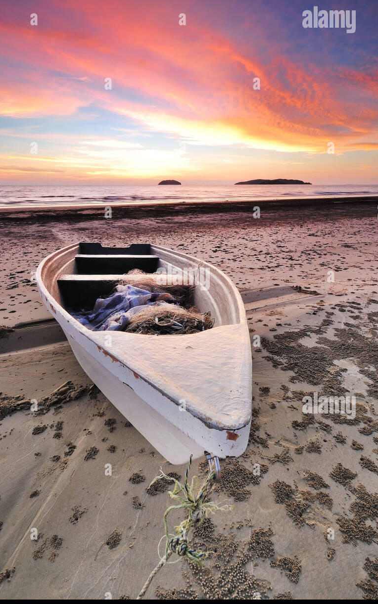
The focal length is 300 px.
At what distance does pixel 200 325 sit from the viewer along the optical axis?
136 inches

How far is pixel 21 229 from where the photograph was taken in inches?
592

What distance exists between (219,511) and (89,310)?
381cm

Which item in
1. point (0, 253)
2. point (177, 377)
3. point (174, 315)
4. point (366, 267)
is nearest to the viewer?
point (177, 377)

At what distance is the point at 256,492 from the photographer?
2385mm

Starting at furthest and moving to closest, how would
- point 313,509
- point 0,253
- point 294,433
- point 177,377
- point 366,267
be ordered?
point 0,253, point 366,267, point 294,433, point 313,509, point 177,377

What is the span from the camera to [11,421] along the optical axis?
3.11 meters

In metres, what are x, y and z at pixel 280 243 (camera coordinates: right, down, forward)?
(3.63, -2.35, 12.01)

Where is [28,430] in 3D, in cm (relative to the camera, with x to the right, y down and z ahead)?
(-162, 129, 302)

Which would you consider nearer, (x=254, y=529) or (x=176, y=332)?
(x=254, y=529)

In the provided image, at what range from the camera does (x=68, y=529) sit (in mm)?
2170

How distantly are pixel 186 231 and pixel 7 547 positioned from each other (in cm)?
1422

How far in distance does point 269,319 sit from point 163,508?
370cm

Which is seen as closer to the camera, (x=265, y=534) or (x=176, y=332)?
(x=265, y=534)

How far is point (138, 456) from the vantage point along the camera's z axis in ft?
8.88

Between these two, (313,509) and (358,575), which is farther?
(313,509)

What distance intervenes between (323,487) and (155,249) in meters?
6.02

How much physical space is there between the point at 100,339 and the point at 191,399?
3.39 feet

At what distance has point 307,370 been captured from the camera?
12.7 ft

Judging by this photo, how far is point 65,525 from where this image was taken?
2.20 meters

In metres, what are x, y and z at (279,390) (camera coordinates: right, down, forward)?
(1.05, 1.03, 3.54)

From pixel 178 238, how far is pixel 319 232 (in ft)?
22.5

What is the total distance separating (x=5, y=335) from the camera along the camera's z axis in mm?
4823
